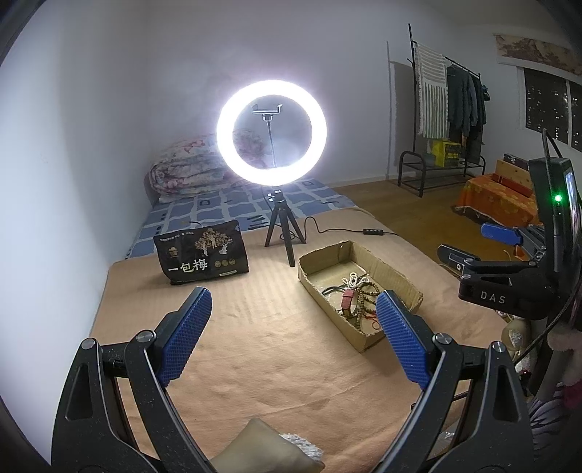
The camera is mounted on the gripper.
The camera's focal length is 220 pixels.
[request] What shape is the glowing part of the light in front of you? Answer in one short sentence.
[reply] It is a round ring with an open middle.
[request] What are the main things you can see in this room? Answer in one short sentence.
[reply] I can see a ring light on a tripod, a cardboard box with items in it, a black patterned bag or case, a mattress with bedding, a clothes rack and parts of robot arms.
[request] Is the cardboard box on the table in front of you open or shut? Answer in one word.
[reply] Open
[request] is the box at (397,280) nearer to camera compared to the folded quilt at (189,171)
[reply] Yes.
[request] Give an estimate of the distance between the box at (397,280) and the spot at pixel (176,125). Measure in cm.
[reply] 163 cm.
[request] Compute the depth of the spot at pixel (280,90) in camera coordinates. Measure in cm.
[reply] 43 cm.
